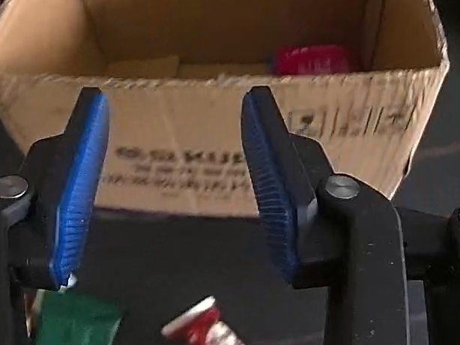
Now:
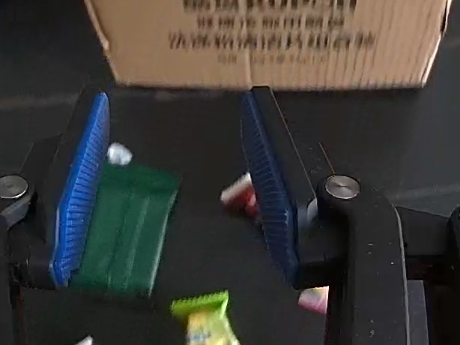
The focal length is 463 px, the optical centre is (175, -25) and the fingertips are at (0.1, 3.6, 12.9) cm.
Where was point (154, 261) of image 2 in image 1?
out of view
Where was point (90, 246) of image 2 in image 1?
out of view
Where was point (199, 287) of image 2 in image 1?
out of view
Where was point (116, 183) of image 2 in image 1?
[57, 310]
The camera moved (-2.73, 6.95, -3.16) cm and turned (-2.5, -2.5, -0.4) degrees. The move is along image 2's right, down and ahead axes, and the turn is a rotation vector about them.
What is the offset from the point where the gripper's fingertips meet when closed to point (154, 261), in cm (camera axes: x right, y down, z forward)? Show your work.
Match in image 1: out of view, so can't triangulate
Depth ≈ 23.5 cm
Right of the camera ≈ -1.2 cm
Down from the camera ≈ 16.8 cm
Offset = (right, down, depth) - fingertips = (-1.2, 16.8, 23.5) - (0.1, 3.6, 12.9) = (-1.3, 13.2, 10.6) cm
Would the fingertips close on that exact spot? no
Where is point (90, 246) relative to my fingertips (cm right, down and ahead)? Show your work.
Match in image 1: out of view, so can't triangulate
Depth ≈ 23.9 cm
Right of the camera ≈ -5.1 cm
Down from the camera ≈ 16.2 cm
Offset = (right, down, depth) - fingertips = (-5.1, 16.2, 23.9) - (0.1, 3.6, 12.9) = (-5.2, 12.6, 11.0) cm
Would the fingertips close on that exact spot? no
